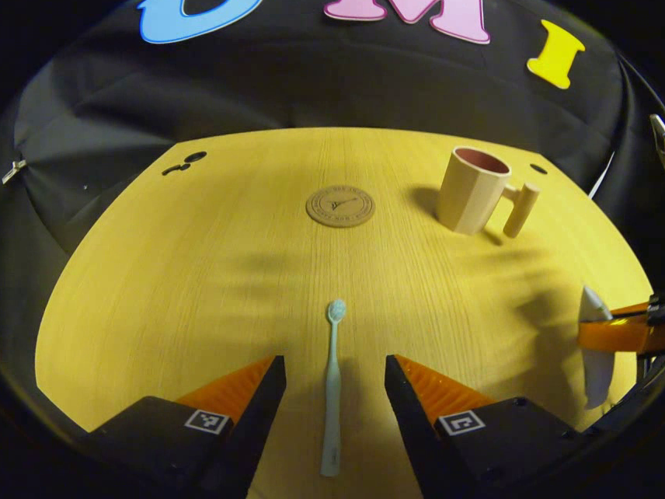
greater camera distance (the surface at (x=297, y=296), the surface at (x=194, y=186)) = The surface at (x=194, y=186)
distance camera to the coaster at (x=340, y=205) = 330 millimeters
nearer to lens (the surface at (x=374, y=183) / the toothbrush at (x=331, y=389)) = The toothbrush at (x=331, y=389)
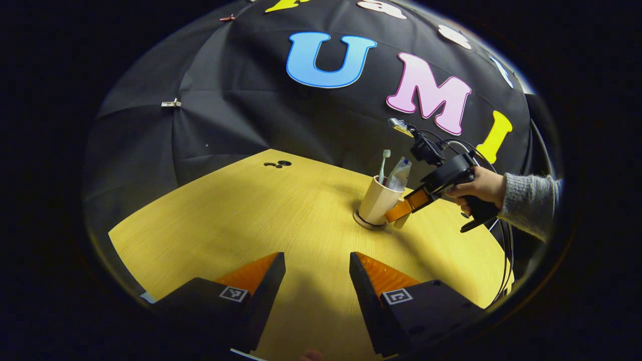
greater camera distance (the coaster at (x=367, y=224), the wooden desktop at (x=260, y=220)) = The coaster
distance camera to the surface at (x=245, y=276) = 93 millimeters
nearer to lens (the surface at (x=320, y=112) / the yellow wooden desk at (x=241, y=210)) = The yellow wooden desk at (x=241, y=210)
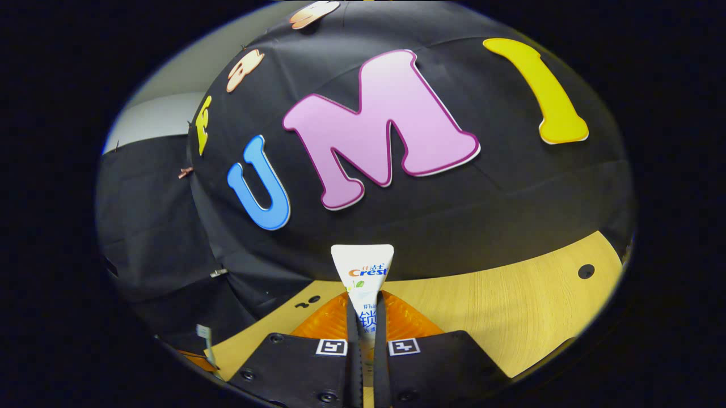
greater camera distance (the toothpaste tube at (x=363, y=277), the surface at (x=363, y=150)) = The surface at (x=363, y=150)
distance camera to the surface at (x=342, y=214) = 444 millimeters
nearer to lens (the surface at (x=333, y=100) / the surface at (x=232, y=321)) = The surface at (x=333, y=100)
